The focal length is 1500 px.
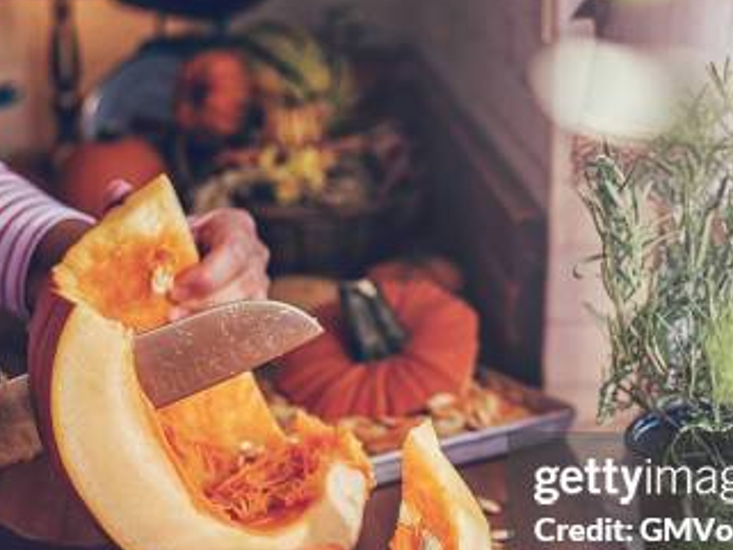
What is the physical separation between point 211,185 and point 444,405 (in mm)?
769

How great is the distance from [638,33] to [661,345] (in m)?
0.36

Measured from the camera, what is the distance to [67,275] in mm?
1150

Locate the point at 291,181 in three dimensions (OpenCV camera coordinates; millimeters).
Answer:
(-116, -143, 2317)

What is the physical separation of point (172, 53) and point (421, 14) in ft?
1.65

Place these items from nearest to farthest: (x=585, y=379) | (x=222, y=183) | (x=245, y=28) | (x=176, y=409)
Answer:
1. (x=176, y=409)
2. (x=585, y=379)
3. (x=222, y=183)
4. (x=245, y=28)

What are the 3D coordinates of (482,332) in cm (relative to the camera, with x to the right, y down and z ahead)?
(16, 8, 203)

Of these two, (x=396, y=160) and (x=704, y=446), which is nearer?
(x=704, y=446)

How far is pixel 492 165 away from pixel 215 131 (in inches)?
26.0

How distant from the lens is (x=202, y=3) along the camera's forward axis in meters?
2.82

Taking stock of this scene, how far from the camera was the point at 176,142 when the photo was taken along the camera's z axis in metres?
2.62

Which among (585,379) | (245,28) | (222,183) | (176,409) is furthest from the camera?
(245,28)

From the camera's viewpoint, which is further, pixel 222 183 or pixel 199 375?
pixel 222 183

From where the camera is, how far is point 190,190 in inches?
97.8

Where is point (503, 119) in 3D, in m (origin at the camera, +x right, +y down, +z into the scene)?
(0.19, -0.22, 2.10)

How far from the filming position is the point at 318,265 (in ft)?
7.32

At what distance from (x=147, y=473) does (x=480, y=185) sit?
110 centimetres

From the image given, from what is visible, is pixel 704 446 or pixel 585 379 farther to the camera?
pixel 585 379

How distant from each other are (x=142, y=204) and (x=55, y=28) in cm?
193

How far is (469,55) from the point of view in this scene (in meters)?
2.38

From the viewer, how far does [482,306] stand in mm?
2075

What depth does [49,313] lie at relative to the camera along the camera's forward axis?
109cm

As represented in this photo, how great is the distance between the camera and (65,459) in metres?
1.05
